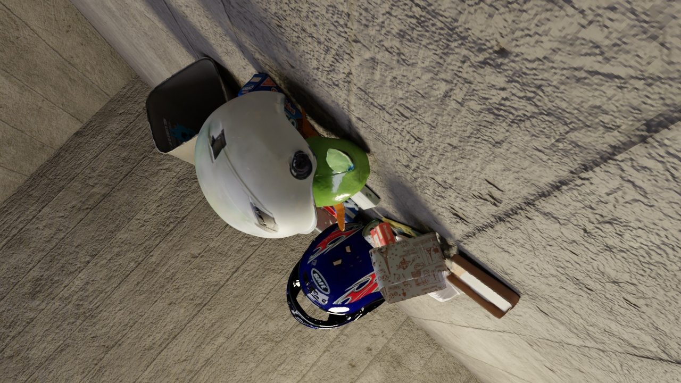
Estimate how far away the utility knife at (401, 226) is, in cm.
102.3
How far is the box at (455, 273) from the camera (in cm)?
92.3
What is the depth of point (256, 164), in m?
0.737
